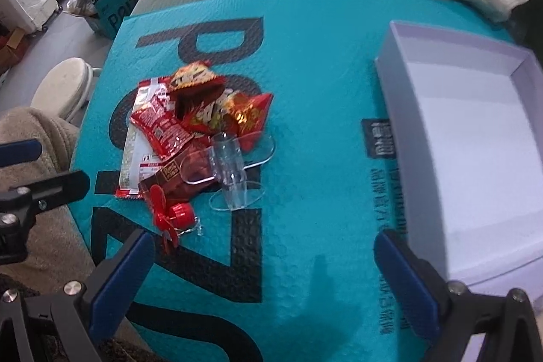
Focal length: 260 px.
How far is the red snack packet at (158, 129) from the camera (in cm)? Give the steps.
True span ~ 3.3 cm
Endpoints: (147, 139), (175, 117)
Apparent span = sqrt((175 - 147)**2 + (139 - 117)**2) = 36 px
Distance = focal length * true span / apparent span = 260 * 3.3 / 36 = 23.8 cm
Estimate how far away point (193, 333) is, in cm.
16.3
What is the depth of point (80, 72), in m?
0.595
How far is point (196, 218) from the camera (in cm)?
19.9
